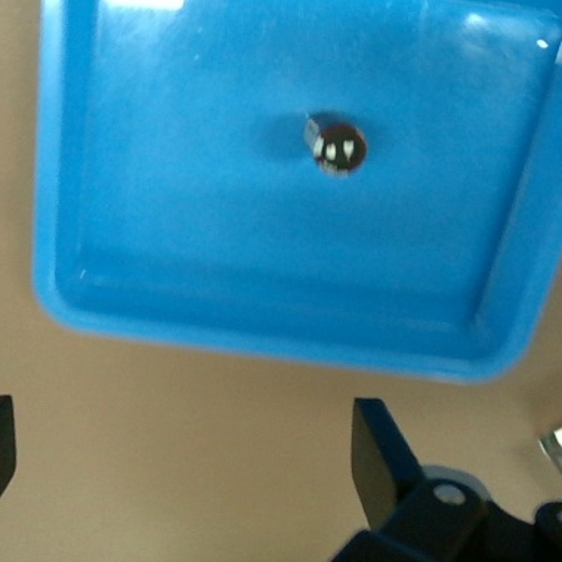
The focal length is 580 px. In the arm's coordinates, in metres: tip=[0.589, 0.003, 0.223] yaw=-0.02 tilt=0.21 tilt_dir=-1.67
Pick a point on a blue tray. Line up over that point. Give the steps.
Blue tray: at (185, 222)
Going straight down, the gripper lands at: (208, 205)
Gap right in the picture ≈ -0.016 m
Gap up in the picture ≈ -0.012 m
Picture right, in the arm's axes = (cos(yaw), sin(yaw)) = (cos(-0.02), sin(-0.02)) = (1.000, -0.020)
Picture up, in the arm's axes = (-sin(yaw), cos(yaw)) = (0.020, 1.000)
Move = gap right × picture right + gap up × picture up = -0.016 × (1.000, -0.020) + (-0.012) × (0.020, 1.000) = (-0.016, -0.012) m
Target = tip + move = (0.589, 0.003) + (-0.016, -0.012) = (0.573, -0.009) m
Distance to move = √((-0.016)² + (-0.012)²) = 0.02000 m
Lined up before the move (within 0.02 m)? 0.02000 ≥ 0.02, so no
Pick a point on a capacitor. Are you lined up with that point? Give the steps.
Capacitor: at (339, 145)
Going straight down, the gripper lands at: (208, 205)
Gap right in the picture ≈ 0.076 m
Gap up in the picture ≈ 0.049 m
Picture right, in the arm's axes = (cos(yaw), sin(yaw)) = (cos(-0.02), sin(-0.02)) = (1.000, -0.020)
Picture up, in the arm's axes = (-sin(yaw), cos(yaw)) = (0.020, 1.000)
Move = gap right × picture right + gap up × picture up = 0.076 × (1.000, -0.020) + 0.049 × (0.020, 1.000) = (0.077, 0.047) m
Target = tip + move = (0.589, 0.003) + (0.077, 0.047) = (0.666, 0.050) m
Distance to move = √(0.077² + 0.047²) = 0.090 m
Lined up (within 0.02 m)? 0.090 ≥ 0.02, so no
